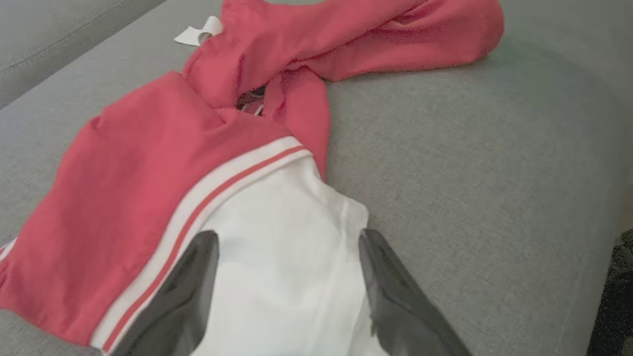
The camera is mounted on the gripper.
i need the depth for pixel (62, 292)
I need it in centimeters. 16.3cm, roughly.
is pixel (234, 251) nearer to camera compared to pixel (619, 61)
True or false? True
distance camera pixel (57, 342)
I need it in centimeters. Looks like 17.2cm.
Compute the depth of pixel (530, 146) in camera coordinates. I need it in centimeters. 25.3cm or so.
